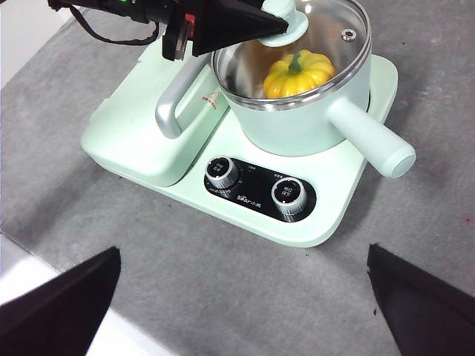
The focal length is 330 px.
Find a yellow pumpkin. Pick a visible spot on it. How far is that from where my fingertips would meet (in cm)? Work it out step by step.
Where the fingertips would meet: at (246, 257), depth: about 12.3 cm
Yellow pumpkin: at (302, 70), depth: about 35.7 cm
Forward = object depth - fingertip depth = 35.7 - 12.3 = 23.4 cm
Right of the fingertips: about 6.2 cm
Down from the fingertips: about -14.3 cm
Total distance = sqrt(forward^2 + right^2 + down^2) = sqrt(23.4^2 + 6.2^2 + (-14.3)^2) = 28.1 cm
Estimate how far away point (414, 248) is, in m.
0.337
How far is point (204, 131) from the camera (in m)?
0.408
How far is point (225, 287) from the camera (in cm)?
37.5
